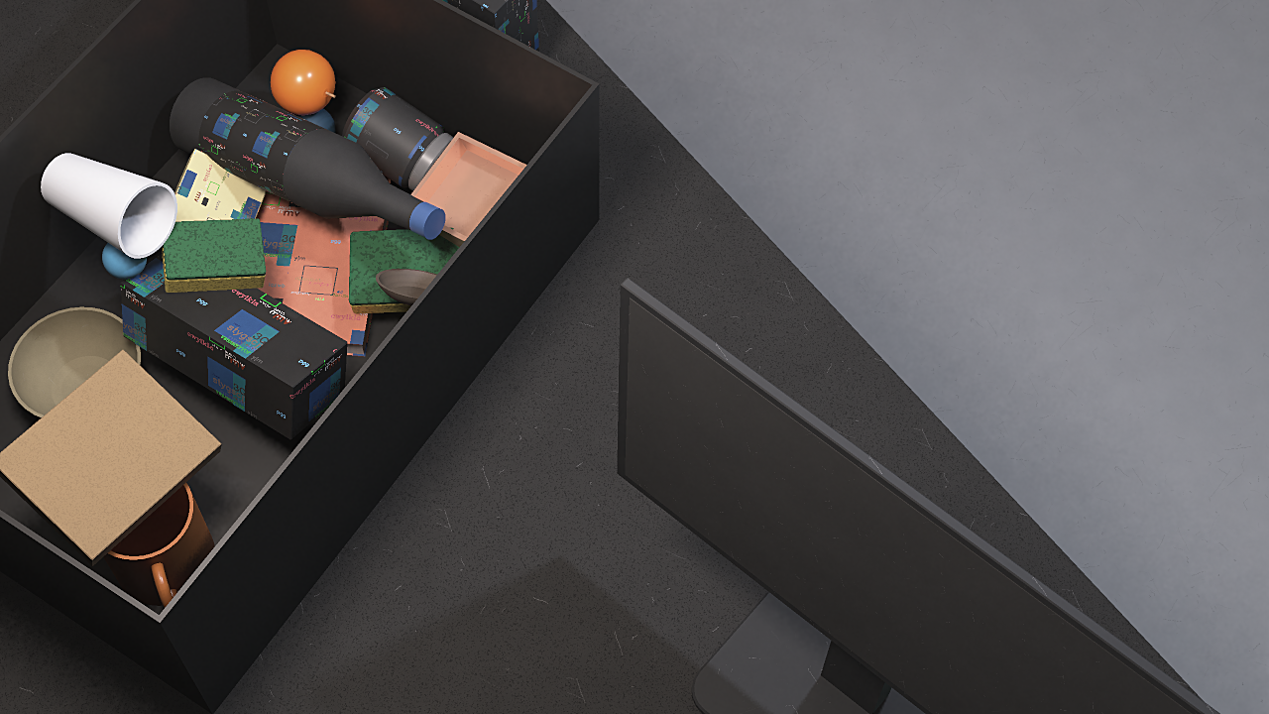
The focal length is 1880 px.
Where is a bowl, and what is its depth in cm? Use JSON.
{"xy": [63, 355], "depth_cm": 175.5}
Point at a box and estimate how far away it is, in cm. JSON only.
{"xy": [238, 347], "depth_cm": 163.7}
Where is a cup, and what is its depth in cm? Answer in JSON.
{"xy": [112, 202], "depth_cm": 160.5}
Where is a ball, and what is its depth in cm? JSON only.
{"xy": [121, 263], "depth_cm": 165.3}
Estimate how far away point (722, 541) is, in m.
1.527
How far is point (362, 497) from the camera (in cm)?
165.9
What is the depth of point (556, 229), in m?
1.755
